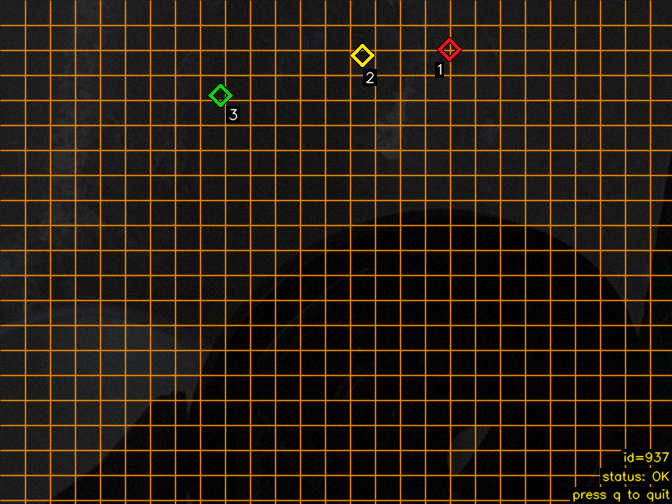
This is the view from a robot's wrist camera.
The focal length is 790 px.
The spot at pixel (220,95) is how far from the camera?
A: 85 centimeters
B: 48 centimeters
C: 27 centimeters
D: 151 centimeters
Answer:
C
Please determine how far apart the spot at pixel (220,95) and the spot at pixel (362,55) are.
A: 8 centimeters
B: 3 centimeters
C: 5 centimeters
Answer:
C
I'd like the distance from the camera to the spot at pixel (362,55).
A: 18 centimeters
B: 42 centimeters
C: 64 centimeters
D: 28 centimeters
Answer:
D
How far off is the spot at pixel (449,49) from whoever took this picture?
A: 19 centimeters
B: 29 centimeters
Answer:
B
